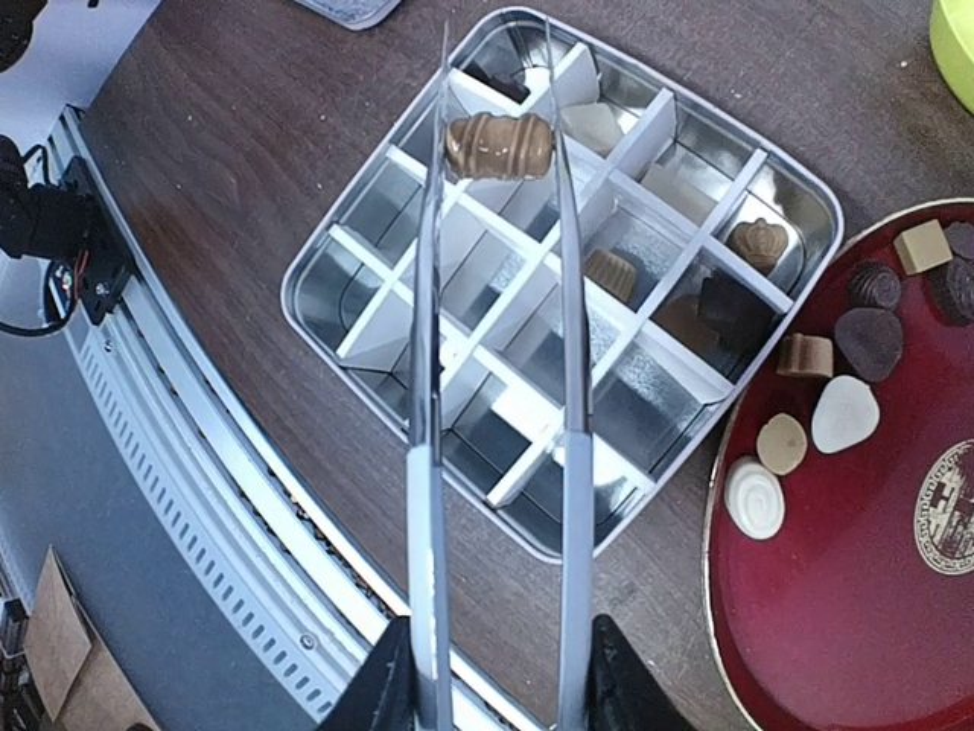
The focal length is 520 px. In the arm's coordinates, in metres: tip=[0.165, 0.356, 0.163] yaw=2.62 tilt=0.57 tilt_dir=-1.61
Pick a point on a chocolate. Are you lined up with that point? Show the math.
Chocolate: at (868, 331)
Going straight down, the gripper lands at: (591, 502)
Error right in the image ~ 0.130 m
Error up in the image ~ 0.073 m
Image right, in the arm's axes = (cos(yaw), sin(yaw)) = (cos(2.62), sin(2.62)) = (-0.867, 0.498)
Image up, in the arm's axes = (-sin(yaw), cos(yaw)) = (-0.498, -0.867)
Move = error right * image right + error up * image up = 0.130 * (-0.867, 0.498) + 0.073 * (-0.498, -0.867) = (-0.149, 0.001) m
Target = tip + move = (0.165, 0.356) + (-0.149, 0.001) = (0.016, 0.357) m
Distance to move = sqrt((-0.149)**2 + 0.001**2) = 0.149 m
Lined up (within 0.02 m)? 0.149 >= 0.02, so no
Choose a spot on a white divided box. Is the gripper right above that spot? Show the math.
White divided box: at (685, 174)
Going straight down, the gripper lands at: (591, 502)
Error right in the image ~ 0.053 m
Error up in the image ~ 0.152 m
Image right, in the arm's axes = (cos(yaw), sin(yaw)) = (cos(2.62), sin(2.62)) = (-0.867, 0.498)
Image up, in the arm's axes = (-sin(yaw), cos(yaw)) = (-0.498, -0.867)
Move = error right * image right + error up * image up = 0.053 * (-0.867, 0.498) + 0.152 * (-0.498, -0.867) = (-0.122, -0.105) m
Target = tip + move = (0.165, 0.356) + (-0.122, -0.105) = (0.043, 0.251) m
Distance to move = sqrt((-0.122)**2 + (-0.105)**2) = 0.161 m
Lined up (within 0.02 m)? 0.161 >= 0.02, so no
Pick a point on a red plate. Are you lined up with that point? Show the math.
Red plate: at (843, 631)
Going straight down, the gripper lands at: (591, 502)
Error right in the image ~ 0.133 m
Error up in the image ~ -0.075 m
Image right, in the arm's axes = (cos(yaw), sin(yaw)) = (cos(2.62), sin(2.62)) = (-0.867, 0.498)
Image up, in the arm's axes = (-sin(yaw), cos(yaw)) = (-0.498, -0.867)
Move = error right * image right + error up * image up = 0.133 * (-0.867, 0.498) + (-0.075) * (-0.498, -0.867) = (-0.078, 0.131) m
Target = tip + move = (0.165, 0.356) + (-0.078, 0.131) = (0.087, 0.487) m
Distance to move = sqrt((-0.078)**2 + 0.131**2) = 0.152 m
Lined up (within 0.02 m)? 0.152 >= 0.02, so no
